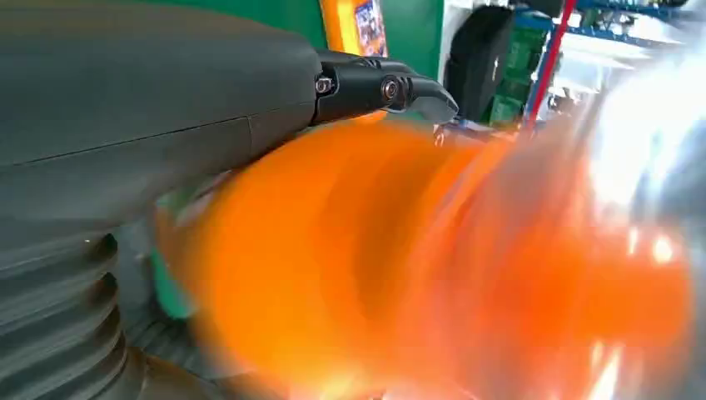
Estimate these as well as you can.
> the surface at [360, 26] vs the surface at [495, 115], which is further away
the surface at [495, 115]
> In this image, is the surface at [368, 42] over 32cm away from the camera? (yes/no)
yes
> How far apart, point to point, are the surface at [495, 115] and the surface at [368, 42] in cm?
roughly 251.3cm
